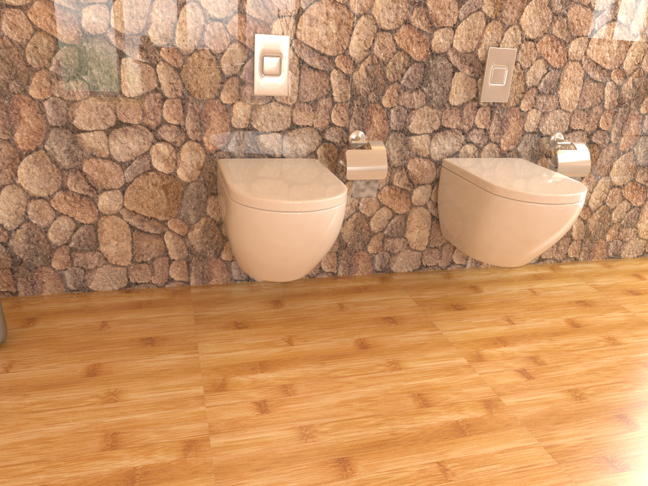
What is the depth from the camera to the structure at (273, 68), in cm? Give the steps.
Edges: (272, 35), (271, 95)
True span parallel to the image plane ≈ 20.7 cm
Apparent span = √((272 - 271)² + (95 - 35)²) = 60 px
Focal length ≈ 560 px
Depth = focal length × true span / apparent span = 560 × 20.7 / 60 = 193.2 cm
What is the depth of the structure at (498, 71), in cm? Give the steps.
Edges: (503, 48), (493, 102)
True span parallel to the image plane ≈ 21.1 cm
Apparent span = √((503 - 493)² + (102 - 48)²) = 55 px
Depth = focal length × true span / apparent span = 560 × 21.1 / 55 = 214.8 cm
